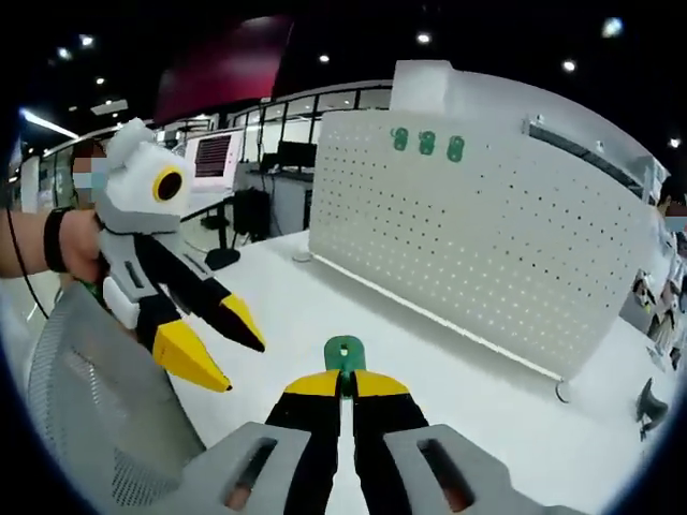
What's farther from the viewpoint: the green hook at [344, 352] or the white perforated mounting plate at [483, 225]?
That would be the white perforated mounting plate.

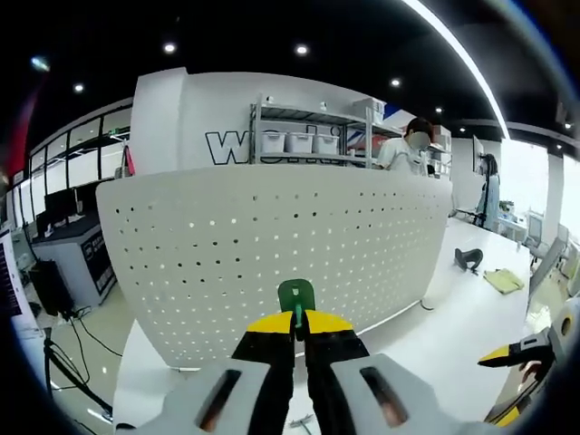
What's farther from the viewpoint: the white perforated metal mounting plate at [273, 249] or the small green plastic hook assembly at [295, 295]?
That would be the white perforated metal mounting plate.

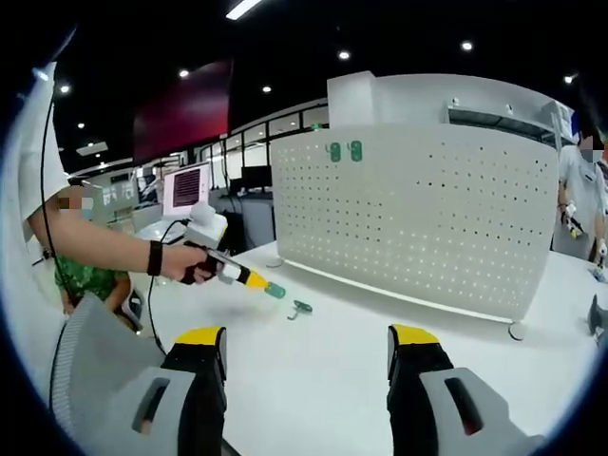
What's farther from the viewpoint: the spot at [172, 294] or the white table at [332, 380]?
That would be the spot at [172, 294].

